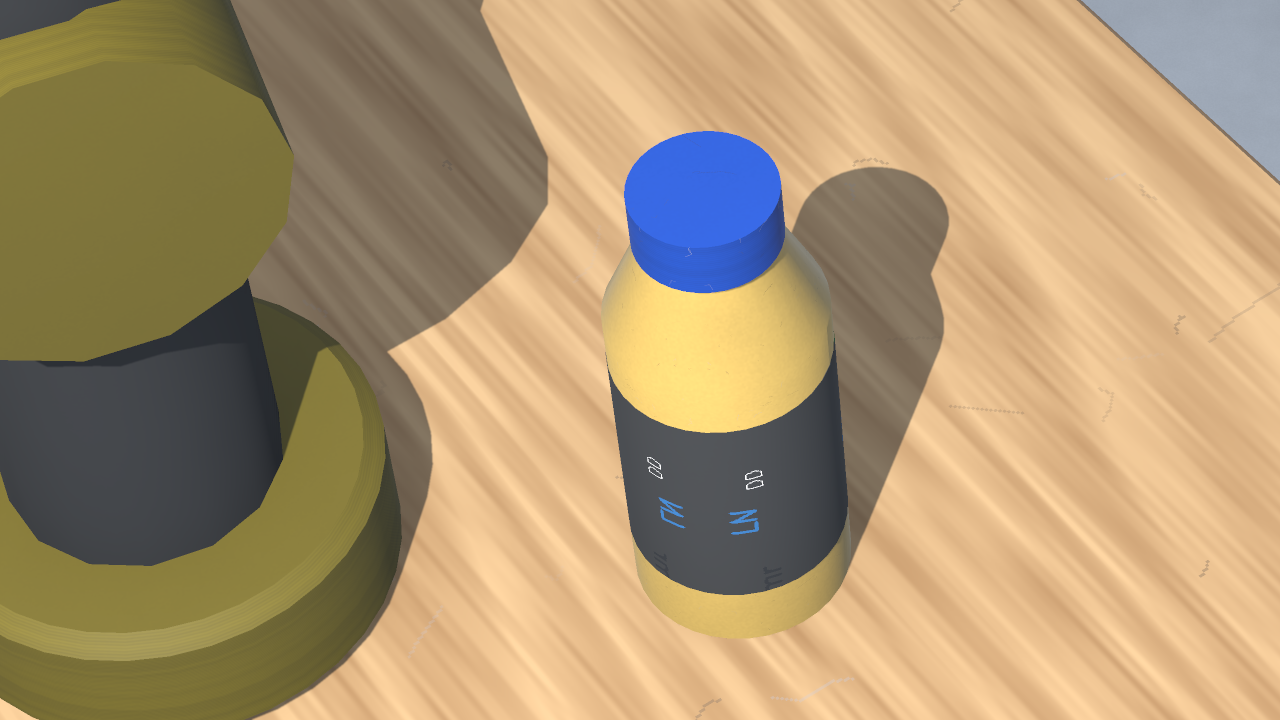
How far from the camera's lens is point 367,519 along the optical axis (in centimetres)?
93.0

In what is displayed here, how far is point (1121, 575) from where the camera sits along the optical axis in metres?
0.943

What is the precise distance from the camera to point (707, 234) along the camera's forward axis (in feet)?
2.826

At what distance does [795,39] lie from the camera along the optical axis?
1.050m

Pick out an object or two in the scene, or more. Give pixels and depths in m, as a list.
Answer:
- bottle [725,394]: 0.881 m

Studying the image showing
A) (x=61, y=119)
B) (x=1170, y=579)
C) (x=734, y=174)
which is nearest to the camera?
(x=61, y=119)

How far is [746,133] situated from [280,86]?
11.0cm

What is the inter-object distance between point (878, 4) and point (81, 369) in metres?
0.256

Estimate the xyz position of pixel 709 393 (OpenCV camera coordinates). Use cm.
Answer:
(1.3, 0.6, 88.1)

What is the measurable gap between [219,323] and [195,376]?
0.012 meters

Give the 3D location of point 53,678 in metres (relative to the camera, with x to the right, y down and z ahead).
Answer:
(-0.118, 0.064, 0.921)

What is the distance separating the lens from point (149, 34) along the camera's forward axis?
2.656ft

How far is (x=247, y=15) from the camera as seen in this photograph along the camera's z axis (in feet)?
3.510

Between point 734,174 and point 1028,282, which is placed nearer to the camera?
point 734,174

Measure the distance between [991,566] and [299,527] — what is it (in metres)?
0.144

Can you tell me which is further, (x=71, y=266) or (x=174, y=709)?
(x=174, y=709)

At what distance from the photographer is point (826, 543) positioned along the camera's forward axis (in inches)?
36.64

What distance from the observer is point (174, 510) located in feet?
2.991
